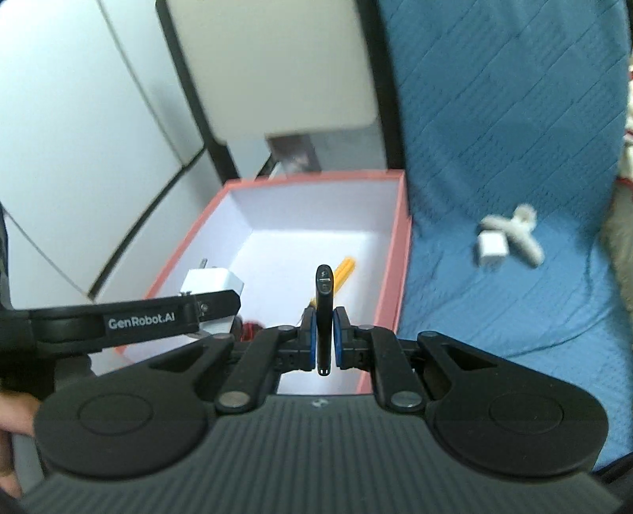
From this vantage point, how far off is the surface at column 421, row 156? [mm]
The camera is 367 millimetres from the surface at column 421, row 156.
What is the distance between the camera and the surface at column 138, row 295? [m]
Approximately 0.505 metres.
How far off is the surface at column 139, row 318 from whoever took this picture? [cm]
The depth is 11.4 centimetres.
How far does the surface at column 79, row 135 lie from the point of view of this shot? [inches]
Its depth is about 14.1 inches.
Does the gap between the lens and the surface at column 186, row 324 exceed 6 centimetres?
Yes.
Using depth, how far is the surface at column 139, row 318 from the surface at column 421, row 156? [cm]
About 36.8 centimetres.
